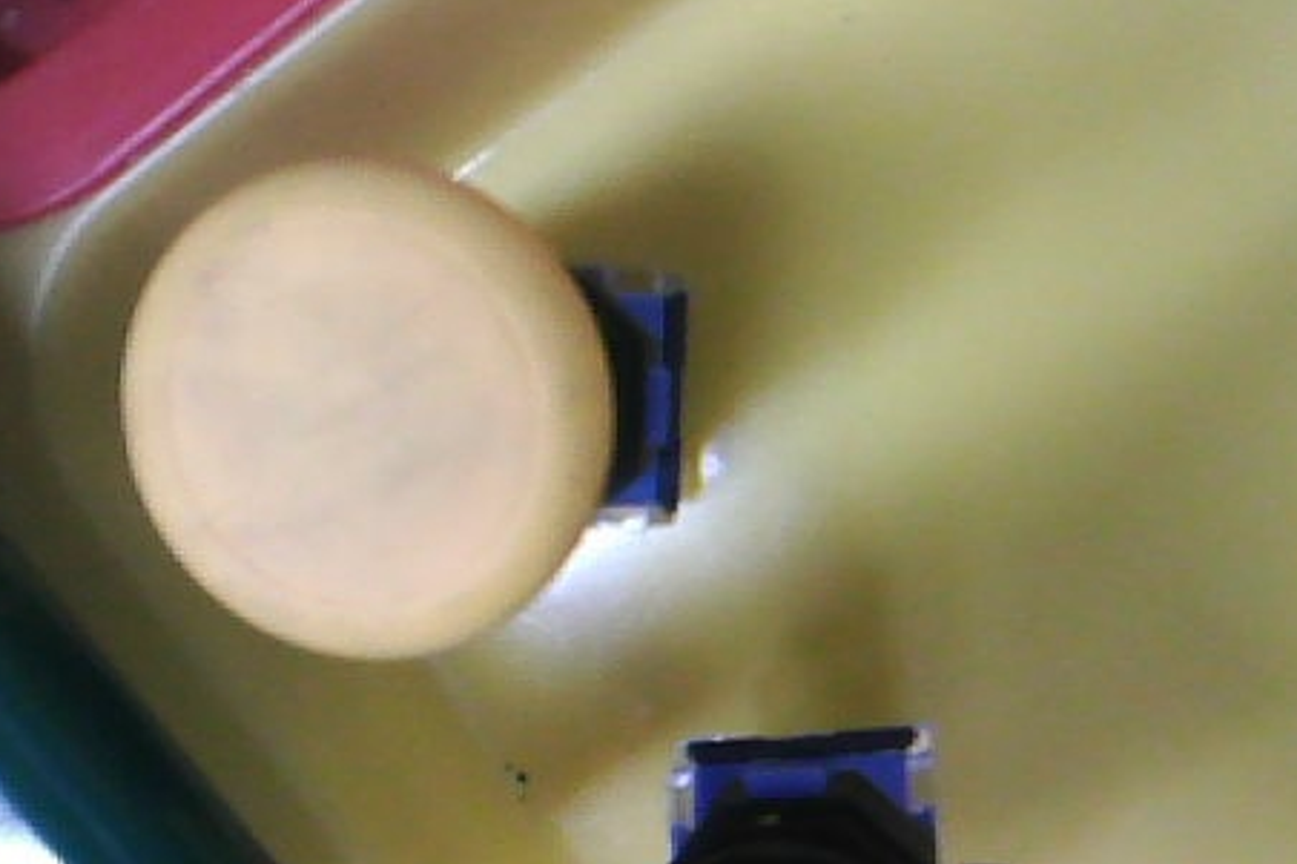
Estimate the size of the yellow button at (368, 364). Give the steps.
Real size ≈ 3.9 cm
Edge pixels: (368, 165), (368, 655)
Size in pixels = 655 - 165 = 490 px
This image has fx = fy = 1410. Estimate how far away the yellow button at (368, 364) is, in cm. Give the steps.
Distance from the camera = focal length × real size / size in pixels = 1410 × 3.9 / 490 = 11.2 cm
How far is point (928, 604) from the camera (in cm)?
18.9
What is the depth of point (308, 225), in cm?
11.1
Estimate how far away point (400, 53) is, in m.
0.16
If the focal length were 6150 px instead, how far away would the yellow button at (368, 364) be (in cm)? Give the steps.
Distance from the camera = focal length × real size / size in pixels = 6150 × 3.9 / 490 = 48.9 cm
